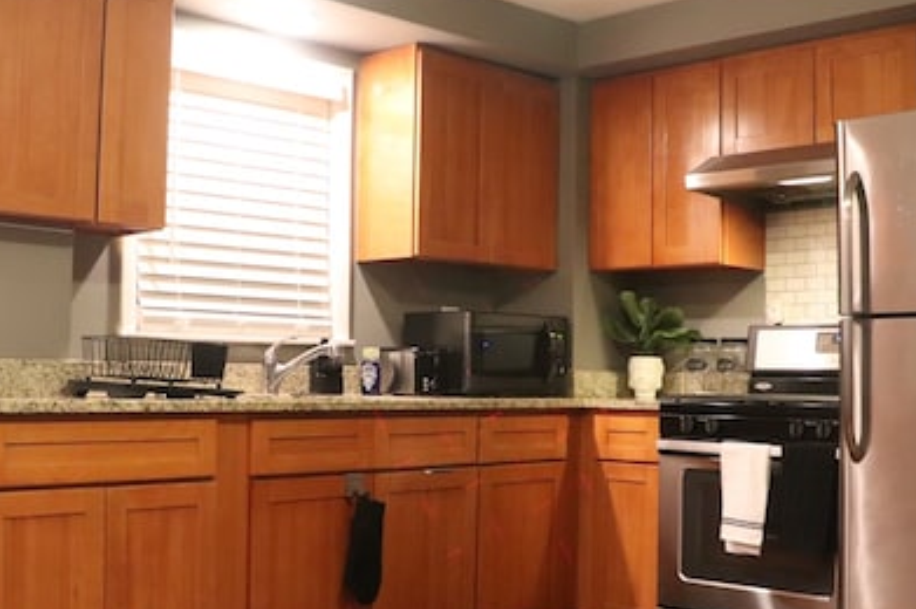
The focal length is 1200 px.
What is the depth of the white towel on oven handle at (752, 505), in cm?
386.1
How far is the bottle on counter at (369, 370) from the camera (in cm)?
456.6
